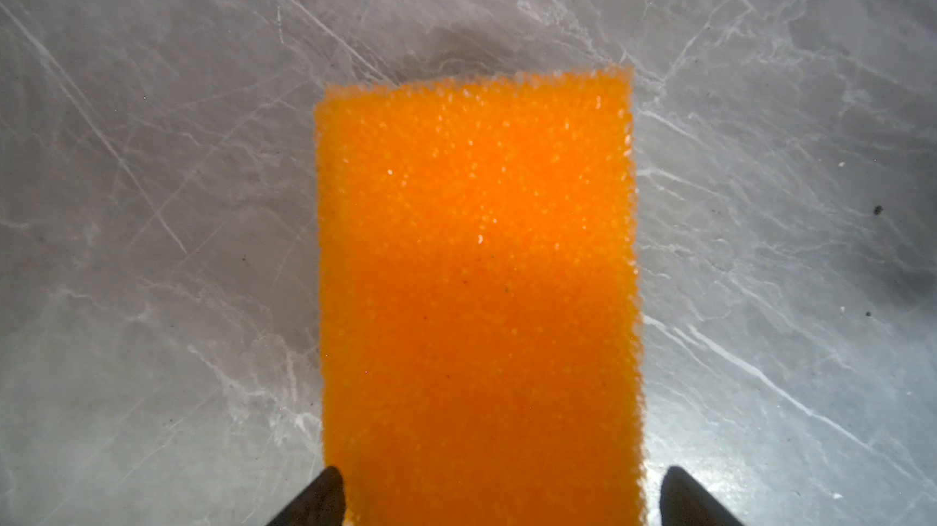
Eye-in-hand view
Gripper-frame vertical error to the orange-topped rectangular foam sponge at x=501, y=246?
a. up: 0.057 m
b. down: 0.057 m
a. up: 0.057 m
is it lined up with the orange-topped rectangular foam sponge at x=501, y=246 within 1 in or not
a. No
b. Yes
a. No
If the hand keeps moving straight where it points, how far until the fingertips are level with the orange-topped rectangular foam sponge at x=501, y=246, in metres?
0.017 m
